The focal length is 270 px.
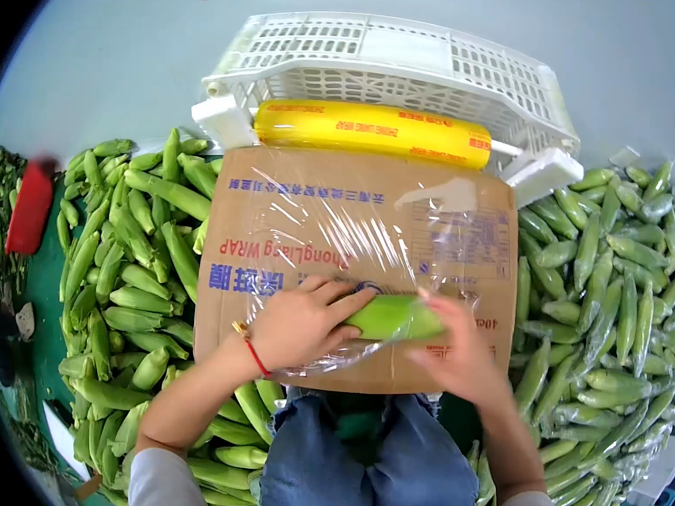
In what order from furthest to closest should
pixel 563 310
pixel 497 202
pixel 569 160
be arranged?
pixel 563 310 > pixel 497 202 > pixel 569 160

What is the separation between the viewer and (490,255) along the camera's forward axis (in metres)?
0.369

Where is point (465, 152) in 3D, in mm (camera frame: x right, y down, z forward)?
(216, -175, 404)

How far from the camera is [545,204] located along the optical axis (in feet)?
1.889

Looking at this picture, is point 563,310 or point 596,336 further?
point 563,310

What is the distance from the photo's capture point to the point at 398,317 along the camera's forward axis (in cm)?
31.5

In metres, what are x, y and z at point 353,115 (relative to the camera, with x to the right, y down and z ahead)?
(0.019, -0.227, 0.405)

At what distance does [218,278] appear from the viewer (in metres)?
0.354

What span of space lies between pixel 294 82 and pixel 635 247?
3.085 feet

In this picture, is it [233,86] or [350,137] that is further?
[350,137]

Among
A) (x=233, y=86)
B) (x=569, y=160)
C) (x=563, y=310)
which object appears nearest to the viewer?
(x=569, y=160)

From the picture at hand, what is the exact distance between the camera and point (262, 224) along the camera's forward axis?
1.222ft

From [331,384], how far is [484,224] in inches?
13.03

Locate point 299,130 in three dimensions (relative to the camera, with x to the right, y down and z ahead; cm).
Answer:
(-7.0, -20.5, 42.0)

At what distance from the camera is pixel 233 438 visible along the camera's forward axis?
0.476 metres

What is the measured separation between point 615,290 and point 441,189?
570 millimetres

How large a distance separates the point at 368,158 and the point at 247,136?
195 mm

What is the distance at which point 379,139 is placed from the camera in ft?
1.341

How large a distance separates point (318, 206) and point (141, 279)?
0.549m

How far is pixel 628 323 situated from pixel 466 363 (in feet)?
1.946

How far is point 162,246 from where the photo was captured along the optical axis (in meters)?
0.565

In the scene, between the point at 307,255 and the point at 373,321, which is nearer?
the point at 373,321

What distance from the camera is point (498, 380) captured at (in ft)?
0.783
